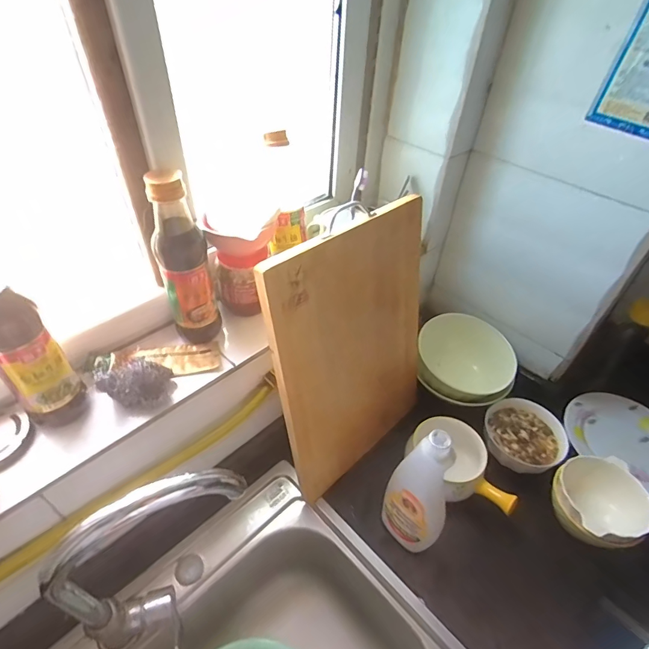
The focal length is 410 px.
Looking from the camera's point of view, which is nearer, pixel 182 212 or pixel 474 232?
pixel 182 212

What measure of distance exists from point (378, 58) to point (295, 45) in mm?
136

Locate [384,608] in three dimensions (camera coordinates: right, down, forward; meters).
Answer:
(0.095, 0.451, 0.652)

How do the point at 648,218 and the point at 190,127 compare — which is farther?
the point at 190,127

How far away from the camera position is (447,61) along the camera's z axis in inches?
25.19

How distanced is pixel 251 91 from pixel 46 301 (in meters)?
0.475

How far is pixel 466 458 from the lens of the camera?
0.740 m

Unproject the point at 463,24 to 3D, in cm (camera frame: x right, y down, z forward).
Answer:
(20.1, -43.1, 59.0)

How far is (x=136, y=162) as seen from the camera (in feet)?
1.540

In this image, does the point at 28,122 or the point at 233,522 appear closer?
the point at 28,122

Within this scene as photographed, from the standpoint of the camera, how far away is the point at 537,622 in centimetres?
68.4

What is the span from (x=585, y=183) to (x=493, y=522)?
0.592 metres

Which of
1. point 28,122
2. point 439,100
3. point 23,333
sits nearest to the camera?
point 23,333

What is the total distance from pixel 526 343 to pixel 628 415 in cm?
26.3

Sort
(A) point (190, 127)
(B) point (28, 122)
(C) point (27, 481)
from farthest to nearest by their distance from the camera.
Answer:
(A) point (190, 127), (B) point (28, 122), (C) point (27, 481)

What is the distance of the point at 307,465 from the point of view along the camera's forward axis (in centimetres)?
63.2

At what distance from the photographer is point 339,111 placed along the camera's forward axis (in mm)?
672

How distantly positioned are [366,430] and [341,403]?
11.5 cm

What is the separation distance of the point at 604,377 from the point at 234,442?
1.012 meters

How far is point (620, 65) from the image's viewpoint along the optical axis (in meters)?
0.531

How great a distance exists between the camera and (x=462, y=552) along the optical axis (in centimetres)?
73.1

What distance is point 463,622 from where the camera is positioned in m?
0.586

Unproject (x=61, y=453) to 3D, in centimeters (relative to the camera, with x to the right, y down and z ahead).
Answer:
(-33.5, 16.4, 52.2)
